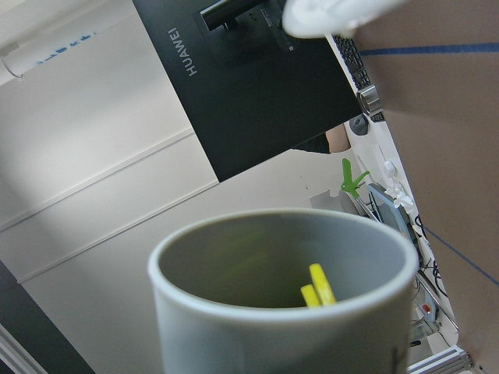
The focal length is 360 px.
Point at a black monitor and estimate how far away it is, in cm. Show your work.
Pixel: (260, 89)
Opposite edges: (176, 91), (291, 36)
Apparent size = sqrt((291 - 176)^2 + (91 - 36)^2) = 127 px
Actual size: about 25.2 cm
Distance from the camera = focal length * actual size / apparent size = 360 * 25.2 / 127 = 71.4 cm
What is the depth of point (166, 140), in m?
2.599
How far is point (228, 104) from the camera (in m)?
0.707
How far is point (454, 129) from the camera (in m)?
0.492
